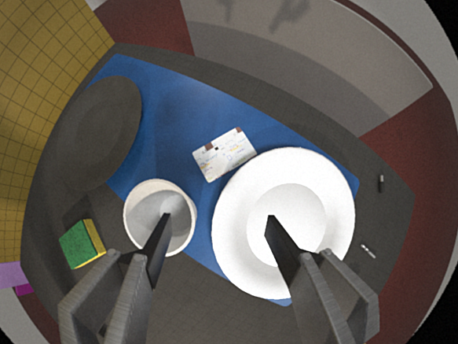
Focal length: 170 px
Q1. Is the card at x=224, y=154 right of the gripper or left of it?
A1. Right.

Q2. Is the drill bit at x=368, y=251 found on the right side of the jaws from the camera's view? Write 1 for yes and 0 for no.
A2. 1

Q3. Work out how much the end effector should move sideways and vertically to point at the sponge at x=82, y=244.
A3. 24.2 cm to the left, 12.3 cm down.

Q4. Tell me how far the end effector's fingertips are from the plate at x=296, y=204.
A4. 16.0 cm.

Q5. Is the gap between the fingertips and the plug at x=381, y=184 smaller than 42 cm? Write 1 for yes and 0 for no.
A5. 1

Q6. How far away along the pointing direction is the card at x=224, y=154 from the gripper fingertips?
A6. 14.4 cm.

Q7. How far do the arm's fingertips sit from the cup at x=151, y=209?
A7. 13.9 cm.

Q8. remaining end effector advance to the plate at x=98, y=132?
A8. 19.3 cm.

